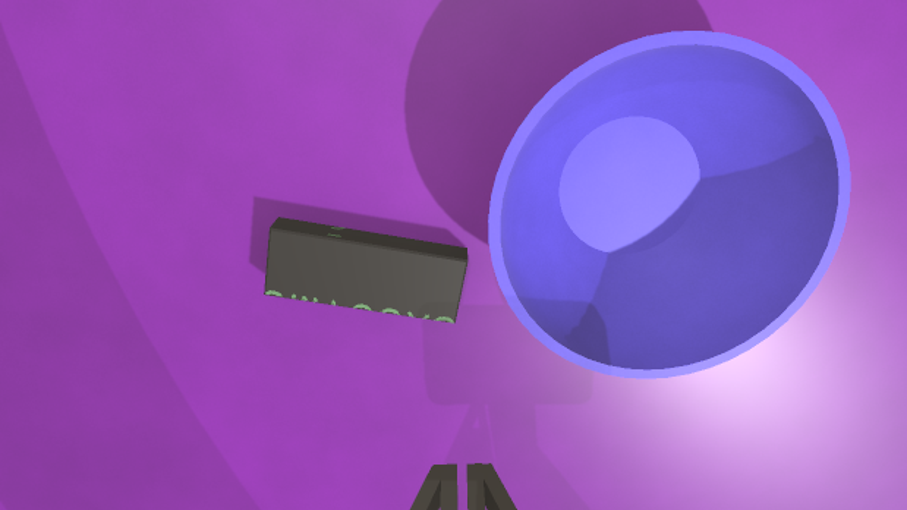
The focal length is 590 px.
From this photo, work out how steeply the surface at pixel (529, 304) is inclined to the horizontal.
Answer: 72°
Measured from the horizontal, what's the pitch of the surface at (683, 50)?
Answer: 71°
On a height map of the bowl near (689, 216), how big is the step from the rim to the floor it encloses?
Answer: 0.043 metres
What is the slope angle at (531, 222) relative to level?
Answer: 52°
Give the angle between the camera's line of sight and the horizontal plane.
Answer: 68°
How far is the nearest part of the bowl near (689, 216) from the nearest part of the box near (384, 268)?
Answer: 0.022 metres
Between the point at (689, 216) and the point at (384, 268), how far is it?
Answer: 0.122 metres
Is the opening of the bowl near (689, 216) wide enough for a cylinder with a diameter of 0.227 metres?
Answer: no
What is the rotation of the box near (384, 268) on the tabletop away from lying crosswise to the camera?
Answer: 10°
